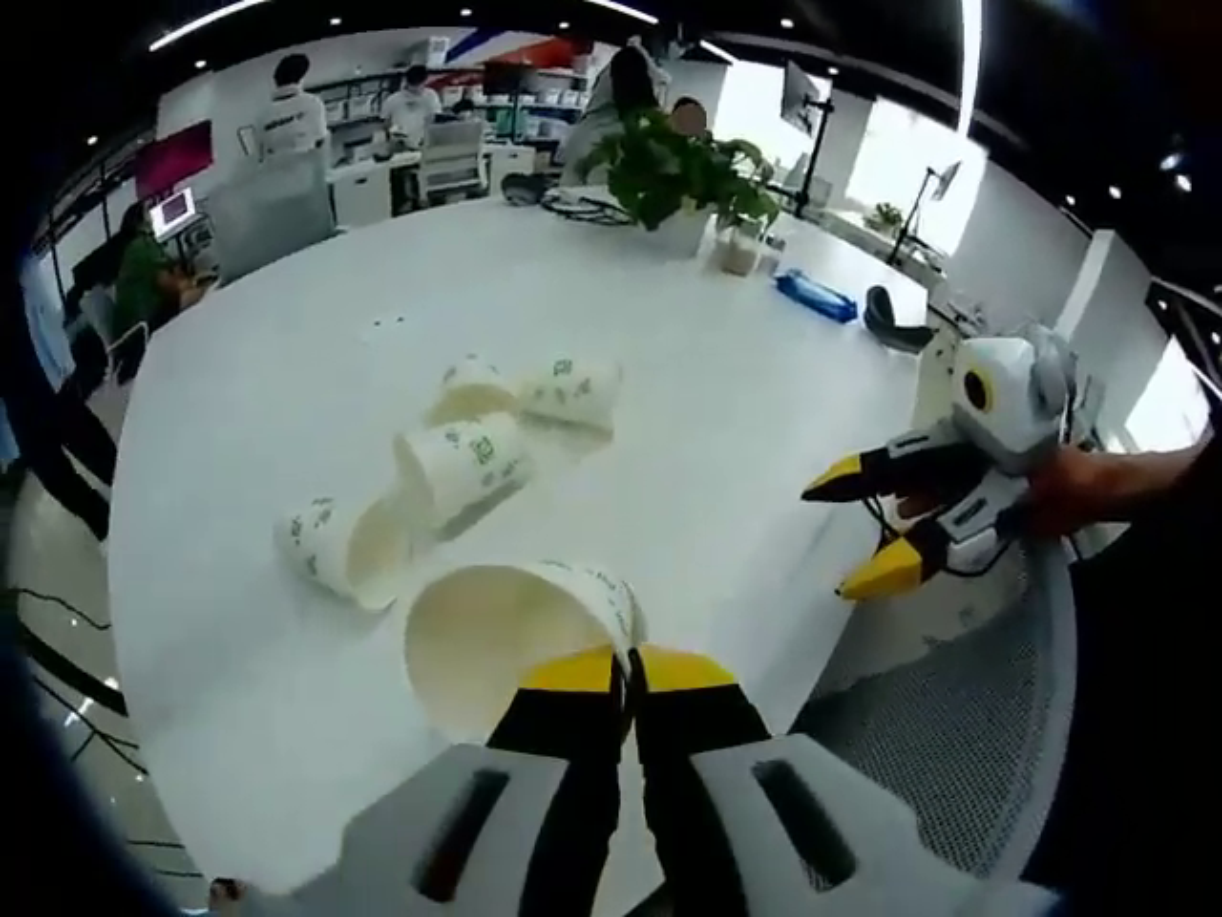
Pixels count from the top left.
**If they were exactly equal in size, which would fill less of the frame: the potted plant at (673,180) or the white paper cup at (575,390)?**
the potted plant

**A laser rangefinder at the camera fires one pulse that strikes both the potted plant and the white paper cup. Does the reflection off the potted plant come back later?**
yes

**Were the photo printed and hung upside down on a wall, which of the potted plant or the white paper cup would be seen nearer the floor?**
the potted plant

